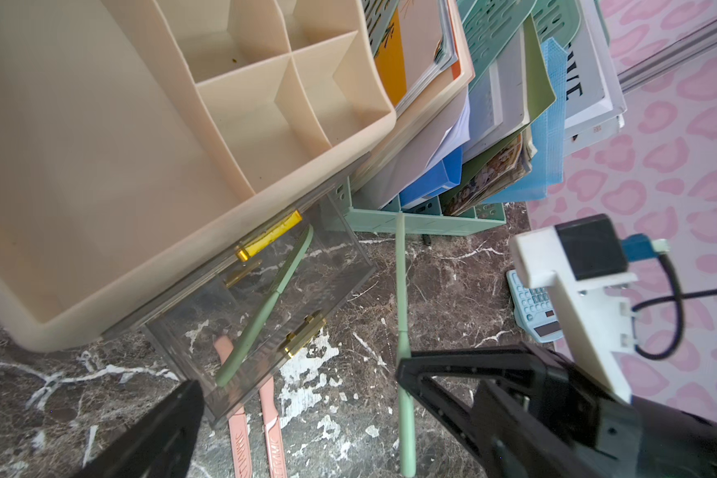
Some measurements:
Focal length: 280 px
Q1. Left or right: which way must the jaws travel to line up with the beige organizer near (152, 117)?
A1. left

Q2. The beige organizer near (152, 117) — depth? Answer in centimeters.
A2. 13.7 centimeters

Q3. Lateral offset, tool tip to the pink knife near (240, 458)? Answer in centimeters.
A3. 11.0 centimeters to the left

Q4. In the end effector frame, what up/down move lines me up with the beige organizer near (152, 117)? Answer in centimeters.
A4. 7.7 centimeters up

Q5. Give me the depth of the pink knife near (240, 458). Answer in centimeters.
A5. 31.7 centimeters

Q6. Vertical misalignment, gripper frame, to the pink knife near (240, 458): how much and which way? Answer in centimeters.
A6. 26.7 centimeters down

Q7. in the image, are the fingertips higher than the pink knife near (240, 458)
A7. yes

